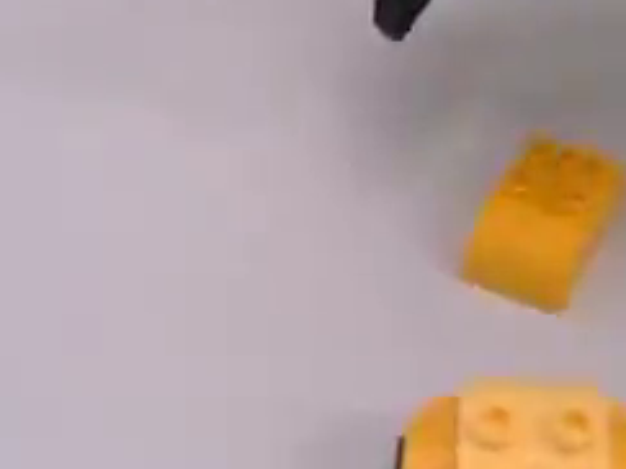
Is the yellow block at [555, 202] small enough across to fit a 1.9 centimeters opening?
nope
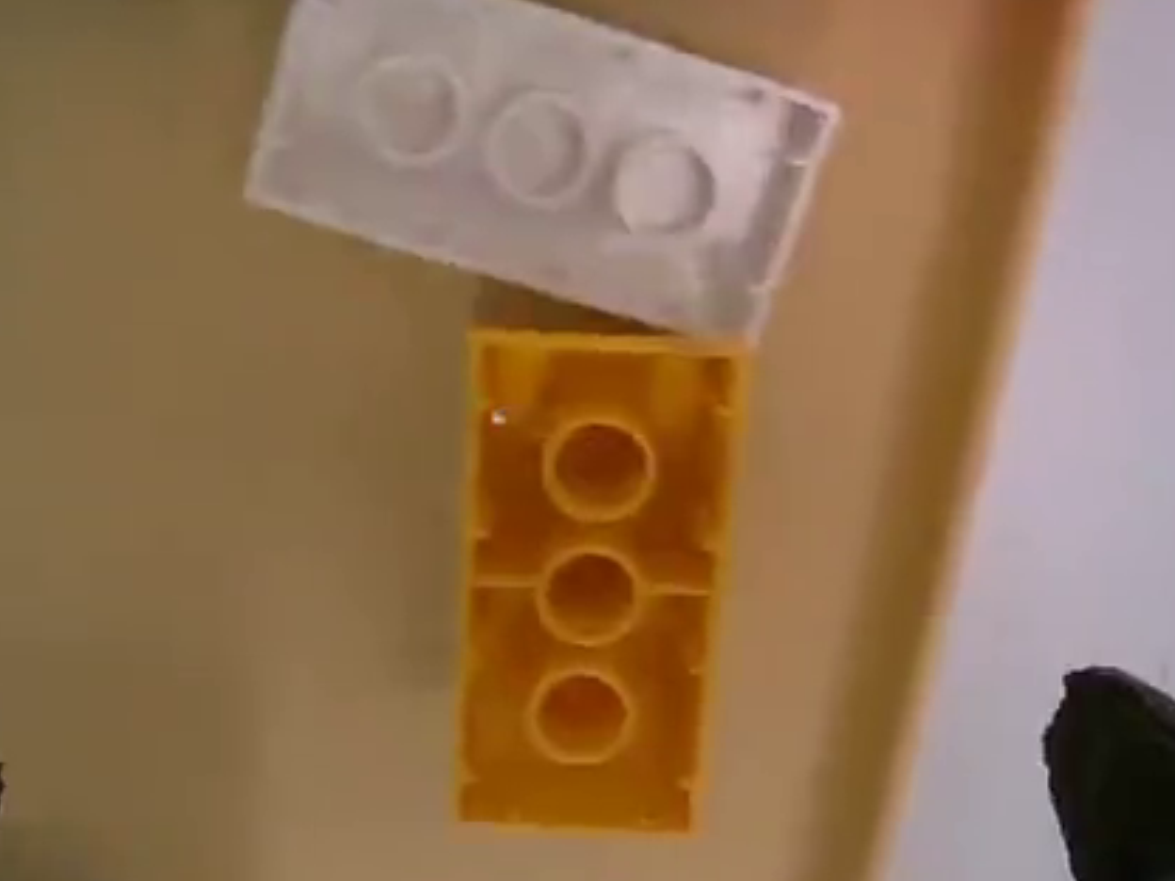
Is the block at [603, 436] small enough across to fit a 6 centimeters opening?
yep
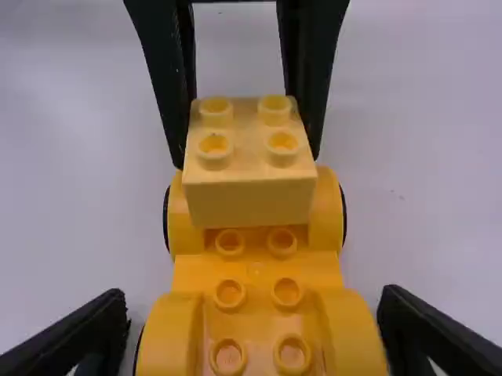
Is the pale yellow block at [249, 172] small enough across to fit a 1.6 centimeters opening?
nope
